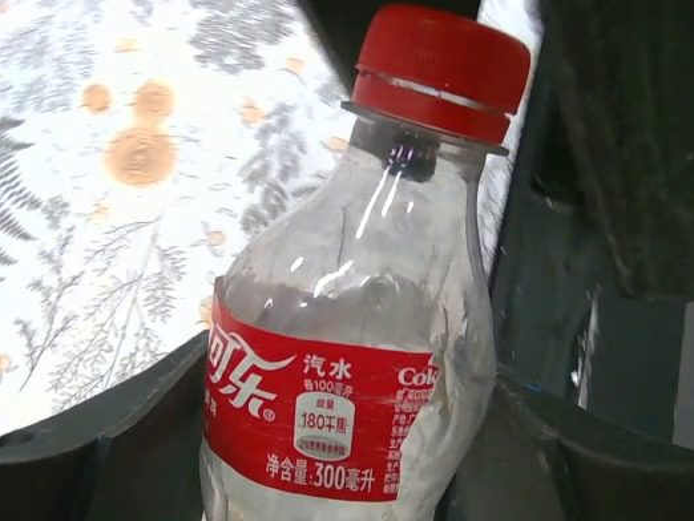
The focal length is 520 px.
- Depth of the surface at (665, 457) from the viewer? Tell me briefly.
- 6.3 cm from the camera.
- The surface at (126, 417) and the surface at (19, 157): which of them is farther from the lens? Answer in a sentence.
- That would be the surface at (19, 157).
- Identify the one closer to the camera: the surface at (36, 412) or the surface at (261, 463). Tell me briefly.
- The surface at (261, 463), by the look of it.
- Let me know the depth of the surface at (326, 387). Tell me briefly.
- Roughly 8.4 cm from the viewpoint.
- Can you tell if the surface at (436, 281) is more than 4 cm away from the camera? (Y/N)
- Y
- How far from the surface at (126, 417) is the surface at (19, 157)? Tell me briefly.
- Around 32.3 cm.
